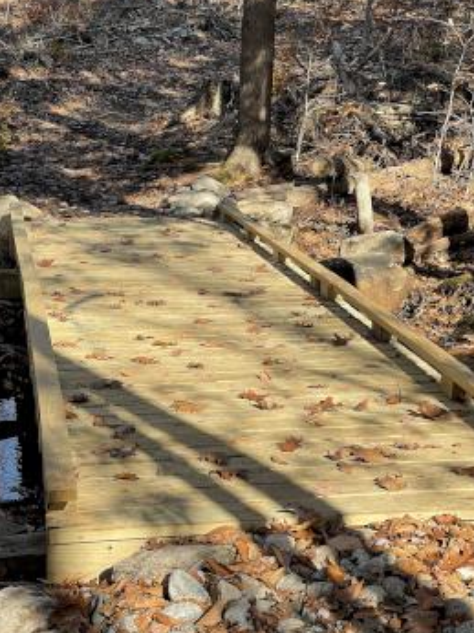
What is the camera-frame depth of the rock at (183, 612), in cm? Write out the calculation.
Edges: (163, 610), (203, 613)
True size parallel to the image plane ≈ 16.8 cm
Size in the image = √((203 − 163)² + (613 − 610)²) = 40 px
Focal length ≈ 940 px
Depth = focal length × true size ÷ size in the image = 940 × 16.8 ÷ 40 = 394.8 cm
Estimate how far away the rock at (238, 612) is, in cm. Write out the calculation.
Edges: (241, 598), (241, 630)
True size parallel to the image plane ≈ 13.3 cm
Size in the image = 630 − 598 = 32 px
Depth = focal length × true size ÷ size in the image = 940 × 13.3 ÷ 32 = 390.7 cm
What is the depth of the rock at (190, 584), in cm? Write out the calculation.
Edges: (167, 594), (209, 595)
True size parallel to the image plane ≈ 17.9 cm
Size in the image = √((209 − 167)² + (595 − 594)²) = 42 px
Depth = focal length × true size ÷ size in the image = 940 × 17.9 ÷ 42 = 400.6 cm
